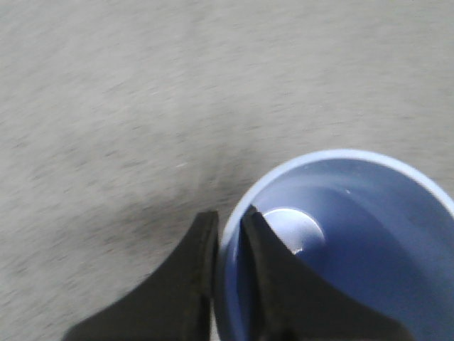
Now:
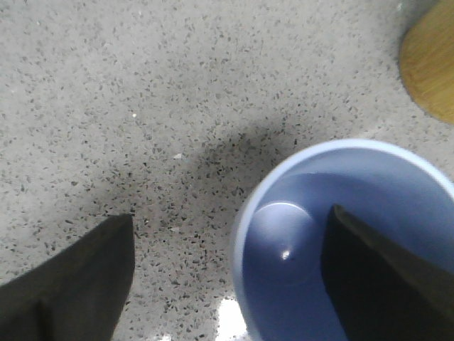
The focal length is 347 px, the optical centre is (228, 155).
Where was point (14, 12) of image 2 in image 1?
[268, 48]
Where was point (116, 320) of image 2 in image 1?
on the gripper
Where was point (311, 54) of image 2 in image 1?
out of view
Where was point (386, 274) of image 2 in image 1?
on the gripper
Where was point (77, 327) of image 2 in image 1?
on the gripper
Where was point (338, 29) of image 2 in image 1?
out of view
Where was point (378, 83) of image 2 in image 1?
out of view
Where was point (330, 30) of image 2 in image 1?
out of view
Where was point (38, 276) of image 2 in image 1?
on the gripper
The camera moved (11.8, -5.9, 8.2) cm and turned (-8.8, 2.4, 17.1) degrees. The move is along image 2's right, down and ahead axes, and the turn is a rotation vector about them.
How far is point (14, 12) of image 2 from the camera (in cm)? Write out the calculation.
In image 1: (268, 48)
Lens distortion: small
Without the rotation = (268, 48) rotated by (8.8, -2.4, -17.1) degrees = (212, -18)
Shift in x = 212 - 14 = 198 px
Pixels from centre = 212 - 228 = -16 px
Depth = (focal length * move right - pixels from centre * move ahead) / shift = (347 * 11.8 - (-16) * 8.2) / 198 = (4094.6 - (-131.2)) / 198 = 4225.8 / 198 = 21.3 cm
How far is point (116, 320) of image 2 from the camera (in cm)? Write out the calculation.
In image 1: it moves with the camera, so can't triangulate
Depth by eye: about 10.1 cm
